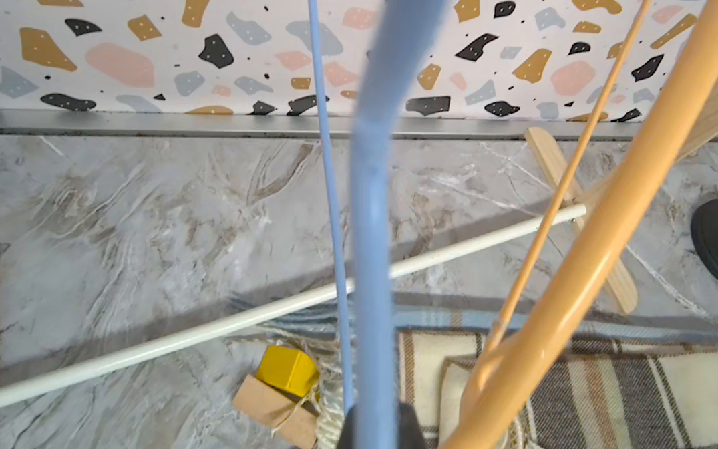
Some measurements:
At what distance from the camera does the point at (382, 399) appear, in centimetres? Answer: Depth: 7.8 centimetres.
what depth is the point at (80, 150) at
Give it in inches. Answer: Its depth is about 18.2 inches.
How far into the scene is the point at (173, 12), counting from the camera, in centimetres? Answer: Roughly 38.4 centimetres.
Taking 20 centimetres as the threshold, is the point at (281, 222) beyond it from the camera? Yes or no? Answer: yes
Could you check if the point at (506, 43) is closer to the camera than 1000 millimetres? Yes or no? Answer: yes
